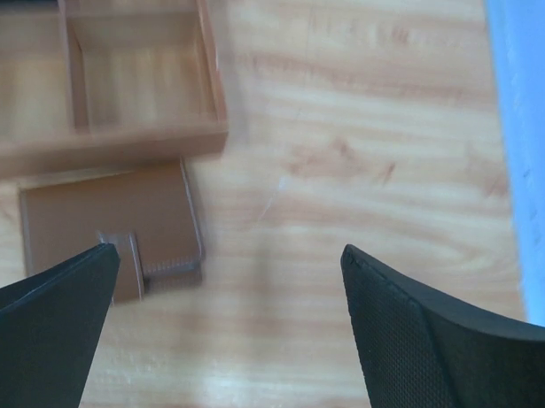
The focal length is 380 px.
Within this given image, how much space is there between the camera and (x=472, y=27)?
1.164 ft

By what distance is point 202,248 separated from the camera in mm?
241

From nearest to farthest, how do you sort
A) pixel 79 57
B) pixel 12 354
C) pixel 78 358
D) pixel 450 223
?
pixel 12 354 < pixel 78 358 < pixel 79 57 < pixel 450 223

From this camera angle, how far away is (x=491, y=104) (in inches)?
13.29

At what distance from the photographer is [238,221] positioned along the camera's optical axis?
0.26 m

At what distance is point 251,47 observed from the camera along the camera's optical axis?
0.980 feet

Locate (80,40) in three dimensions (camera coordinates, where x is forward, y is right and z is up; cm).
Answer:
(24.3, -12.8, 11.0)

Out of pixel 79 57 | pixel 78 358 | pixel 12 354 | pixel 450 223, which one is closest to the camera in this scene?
pixel 12 354

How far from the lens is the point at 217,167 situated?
0.881ft

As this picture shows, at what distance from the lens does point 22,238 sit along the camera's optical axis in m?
0.23

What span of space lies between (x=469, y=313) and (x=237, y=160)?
208 mm

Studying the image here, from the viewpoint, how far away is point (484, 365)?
6.4 cm

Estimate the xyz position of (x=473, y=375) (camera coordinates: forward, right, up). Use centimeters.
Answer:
(6.7, 3.4, -2.9)

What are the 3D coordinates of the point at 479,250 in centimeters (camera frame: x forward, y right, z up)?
(30.1, 15.6, -3.5)

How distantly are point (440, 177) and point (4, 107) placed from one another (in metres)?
0.32

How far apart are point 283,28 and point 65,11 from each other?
0.16 metres

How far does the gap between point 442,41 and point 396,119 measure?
94mm

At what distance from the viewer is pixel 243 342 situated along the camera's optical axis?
0.24 metres

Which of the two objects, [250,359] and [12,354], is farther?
[250,359]

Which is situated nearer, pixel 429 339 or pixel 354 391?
pixel 429 339

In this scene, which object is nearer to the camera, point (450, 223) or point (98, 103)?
point (98, 103)

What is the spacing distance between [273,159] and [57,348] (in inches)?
8.03

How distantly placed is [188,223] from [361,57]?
0.20 meters
